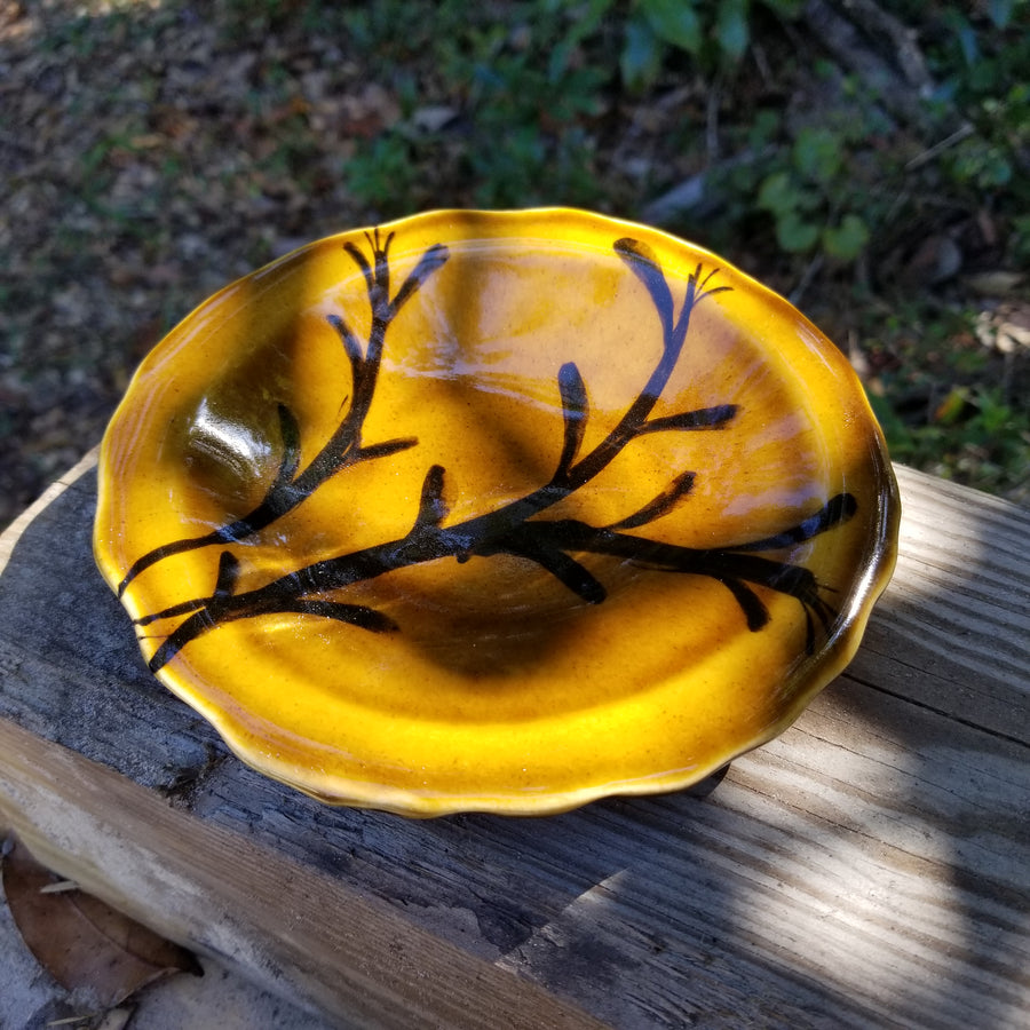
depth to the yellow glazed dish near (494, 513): 14.3 inches
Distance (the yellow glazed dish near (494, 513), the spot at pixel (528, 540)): 0.5 inches
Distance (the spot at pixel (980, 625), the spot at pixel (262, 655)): 7.0 inches
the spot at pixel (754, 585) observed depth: 12.5 inches
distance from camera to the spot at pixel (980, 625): 13.8 inches
